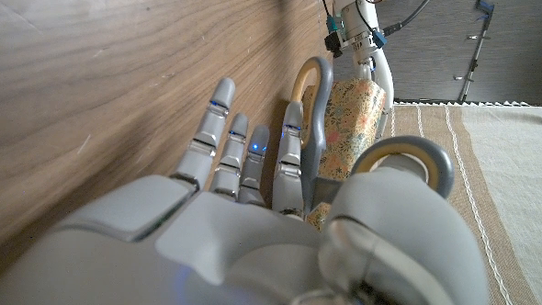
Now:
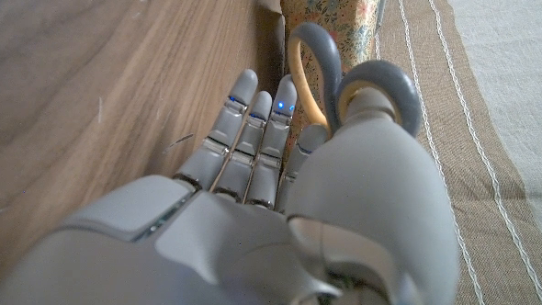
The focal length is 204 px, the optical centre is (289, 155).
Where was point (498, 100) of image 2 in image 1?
[523, 236]
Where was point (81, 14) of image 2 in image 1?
[106, 77]
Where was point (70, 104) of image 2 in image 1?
[60, 133]
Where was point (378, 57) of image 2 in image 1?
hidden
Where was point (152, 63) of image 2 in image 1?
[152, 119]
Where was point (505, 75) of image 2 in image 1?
[530, 211]
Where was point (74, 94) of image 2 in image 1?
[68, 127]
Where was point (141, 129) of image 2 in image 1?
[116, 166]
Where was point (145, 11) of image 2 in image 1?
[163, 83]
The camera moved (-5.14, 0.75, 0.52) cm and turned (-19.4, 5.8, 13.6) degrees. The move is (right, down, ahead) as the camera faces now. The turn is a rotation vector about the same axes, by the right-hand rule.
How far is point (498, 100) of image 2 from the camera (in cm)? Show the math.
Match in image 1: (523, 236)
Lens distortion: small, but non-square pixels can throw off triangulation
Estimated depth: about 58.9 cm
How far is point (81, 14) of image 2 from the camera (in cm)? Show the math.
Match in image 1: (106, 77)
Lens distortion: small, but non-square pixels can throw off triangulation
Estimated depth: about 11.2 cm
